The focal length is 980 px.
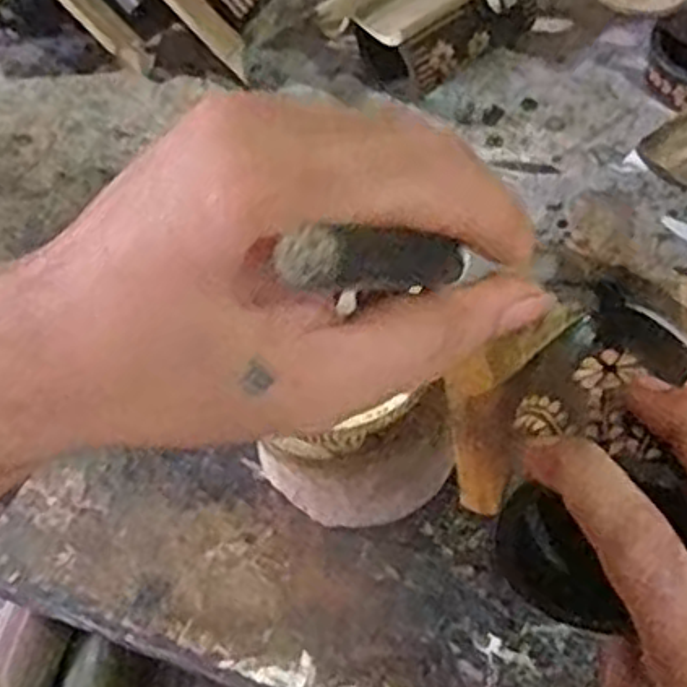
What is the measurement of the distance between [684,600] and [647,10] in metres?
0.40

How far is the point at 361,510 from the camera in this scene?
0.47 meters

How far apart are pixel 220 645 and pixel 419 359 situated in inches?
11.37

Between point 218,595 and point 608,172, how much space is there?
341 mm

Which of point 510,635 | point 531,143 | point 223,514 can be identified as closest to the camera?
point 510,635

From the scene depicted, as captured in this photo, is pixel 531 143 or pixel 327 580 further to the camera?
pixel 531 143

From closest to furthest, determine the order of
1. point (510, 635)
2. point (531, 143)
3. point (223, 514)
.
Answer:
point (510, 635) < point (223, 514) < point (531, 143)

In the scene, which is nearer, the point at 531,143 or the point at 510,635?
the point at 510,635

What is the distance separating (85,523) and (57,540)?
1.5cm

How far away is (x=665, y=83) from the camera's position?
0.61 meters

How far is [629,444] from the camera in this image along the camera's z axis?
0.929 feet

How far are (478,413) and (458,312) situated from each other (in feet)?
0.47

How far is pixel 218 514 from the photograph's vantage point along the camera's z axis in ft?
1.66

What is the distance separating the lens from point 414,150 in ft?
0.70

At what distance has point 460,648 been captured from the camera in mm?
459

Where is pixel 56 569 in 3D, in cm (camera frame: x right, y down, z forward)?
(-14.2, 11.3, 50.3)

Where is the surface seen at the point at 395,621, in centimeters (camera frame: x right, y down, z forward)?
(2.6, 13.3, 47.1)

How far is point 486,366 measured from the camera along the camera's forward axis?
0.36 metres

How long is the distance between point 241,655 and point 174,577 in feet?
0.17

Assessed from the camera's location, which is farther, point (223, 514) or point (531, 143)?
point (531, 143)

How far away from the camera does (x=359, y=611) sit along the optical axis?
0.48 meters

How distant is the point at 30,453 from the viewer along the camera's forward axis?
0.24 m

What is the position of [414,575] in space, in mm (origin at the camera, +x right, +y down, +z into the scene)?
(36, 114, 481)
